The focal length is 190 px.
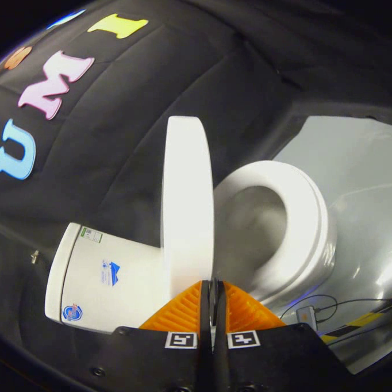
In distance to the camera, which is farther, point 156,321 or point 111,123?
point 111,123

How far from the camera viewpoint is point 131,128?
0.70m

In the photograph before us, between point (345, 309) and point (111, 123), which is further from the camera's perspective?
point (111, 123)

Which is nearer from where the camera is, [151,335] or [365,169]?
[151,335]

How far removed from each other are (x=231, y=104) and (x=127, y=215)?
798 millimetres

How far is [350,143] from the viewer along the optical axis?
0.55 meters

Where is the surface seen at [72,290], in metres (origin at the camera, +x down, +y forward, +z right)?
(0.233, 0.303, -0.287)

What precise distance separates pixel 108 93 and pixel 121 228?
775 millimetres

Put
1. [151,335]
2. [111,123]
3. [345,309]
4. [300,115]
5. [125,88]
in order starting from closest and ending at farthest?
[151,335]
[345,309]
[125,88]
[111,123]
[300,115]

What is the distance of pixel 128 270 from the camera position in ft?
1.45

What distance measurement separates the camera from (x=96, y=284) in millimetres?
353

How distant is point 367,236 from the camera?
366mm

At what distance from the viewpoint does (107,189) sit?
0.83 meters

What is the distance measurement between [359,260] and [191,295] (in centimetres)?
54.1

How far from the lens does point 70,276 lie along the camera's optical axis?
328 mm

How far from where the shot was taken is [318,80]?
543mm

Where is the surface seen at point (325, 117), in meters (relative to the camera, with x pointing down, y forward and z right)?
(-0.461, 0.688, 0.625)

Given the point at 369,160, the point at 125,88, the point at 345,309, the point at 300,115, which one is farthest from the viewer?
the point at 300,115

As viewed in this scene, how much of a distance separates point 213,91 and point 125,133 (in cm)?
41.3

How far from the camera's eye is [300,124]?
31.86 inches

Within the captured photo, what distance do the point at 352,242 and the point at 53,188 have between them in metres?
1.25

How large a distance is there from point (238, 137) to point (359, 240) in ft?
2.29

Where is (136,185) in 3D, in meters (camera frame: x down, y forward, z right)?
(-0.059, 0.860, -0.282)
